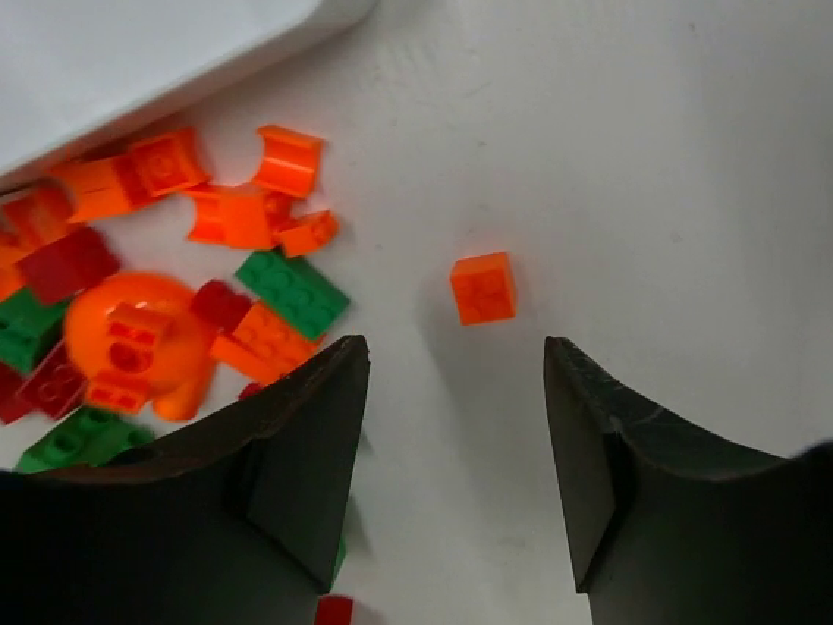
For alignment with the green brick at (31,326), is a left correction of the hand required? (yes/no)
yes
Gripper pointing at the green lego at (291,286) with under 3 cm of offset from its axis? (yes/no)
no
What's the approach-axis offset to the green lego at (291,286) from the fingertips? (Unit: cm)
2.7 cm in the pointing direction.
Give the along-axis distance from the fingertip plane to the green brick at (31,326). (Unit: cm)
About 2.3 cm.
